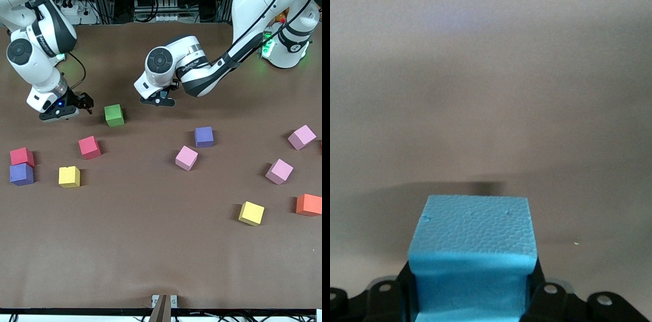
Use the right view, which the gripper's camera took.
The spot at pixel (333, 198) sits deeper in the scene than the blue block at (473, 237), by 0.078m.
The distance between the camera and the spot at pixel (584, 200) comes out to 0.224m.
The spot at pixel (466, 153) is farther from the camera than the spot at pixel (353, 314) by 0.093m.
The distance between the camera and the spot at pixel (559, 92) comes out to 0.180m.
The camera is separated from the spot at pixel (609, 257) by 0.259m.
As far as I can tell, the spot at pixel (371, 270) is 0.252m from the camera.
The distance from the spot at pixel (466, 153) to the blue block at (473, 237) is 0.077m.
